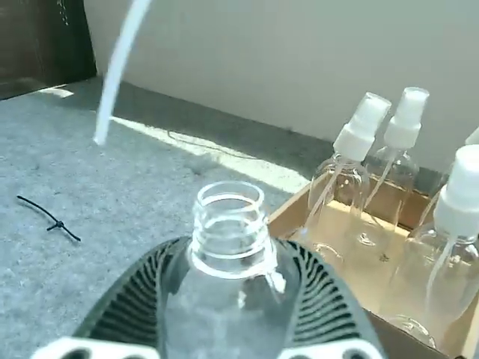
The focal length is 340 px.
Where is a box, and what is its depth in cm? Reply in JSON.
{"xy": [400, 345], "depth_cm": 20.0}
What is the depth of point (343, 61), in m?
0.432
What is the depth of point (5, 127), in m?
0.499
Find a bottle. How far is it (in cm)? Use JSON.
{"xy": [432, 286], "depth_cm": 18.3}
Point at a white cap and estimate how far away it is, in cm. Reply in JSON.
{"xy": [355, 140], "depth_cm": 21.9}
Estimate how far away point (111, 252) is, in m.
0.293
